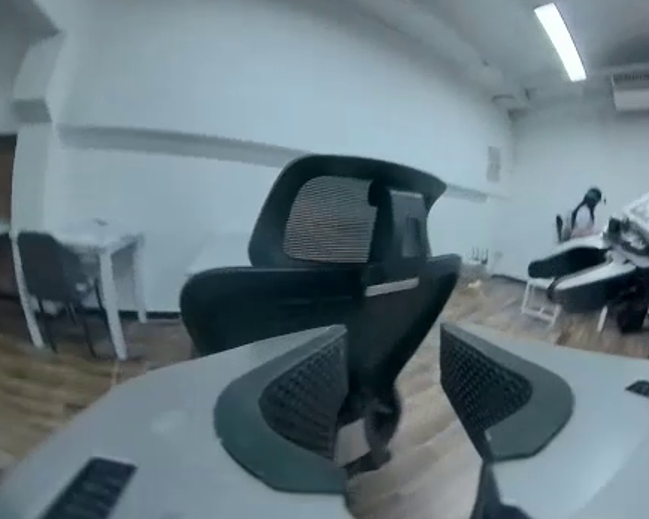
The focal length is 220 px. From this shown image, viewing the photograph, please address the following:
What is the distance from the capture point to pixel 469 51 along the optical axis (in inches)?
57.93

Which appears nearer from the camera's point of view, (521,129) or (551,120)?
(551,120)

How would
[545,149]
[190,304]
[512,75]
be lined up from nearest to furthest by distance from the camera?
[190,304]
[512,75]
[545,149]

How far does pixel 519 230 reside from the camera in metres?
2.736

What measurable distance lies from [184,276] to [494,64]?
12.832 ft

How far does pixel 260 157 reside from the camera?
5.519 feet

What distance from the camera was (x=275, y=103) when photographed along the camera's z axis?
1.513 meters

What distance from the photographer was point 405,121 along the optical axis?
6.187 ft

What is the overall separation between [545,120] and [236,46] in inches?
168.05

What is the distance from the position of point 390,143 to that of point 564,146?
290.9cm

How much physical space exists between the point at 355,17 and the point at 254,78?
1.210 metres

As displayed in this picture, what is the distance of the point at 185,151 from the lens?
4.928ft

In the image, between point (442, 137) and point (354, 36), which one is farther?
point (442, 137)

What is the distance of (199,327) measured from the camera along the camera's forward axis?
0.942ft

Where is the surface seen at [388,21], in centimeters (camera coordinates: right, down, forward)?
(48.8, -240.9, 146.2)

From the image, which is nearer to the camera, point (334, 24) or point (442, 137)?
point (334, 24)

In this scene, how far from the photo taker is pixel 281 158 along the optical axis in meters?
1.732

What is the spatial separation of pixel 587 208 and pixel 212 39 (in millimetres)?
4512

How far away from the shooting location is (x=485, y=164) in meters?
2.450

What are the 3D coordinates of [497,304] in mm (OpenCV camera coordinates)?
(2013, 642, 2208)

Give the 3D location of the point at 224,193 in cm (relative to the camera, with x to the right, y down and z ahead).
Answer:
(-78.1, -47.8, 169.2)

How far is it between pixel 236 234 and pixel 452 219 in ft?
8.195

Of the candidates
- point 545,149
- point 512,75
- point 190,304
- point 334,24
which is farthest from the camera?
point 545,149
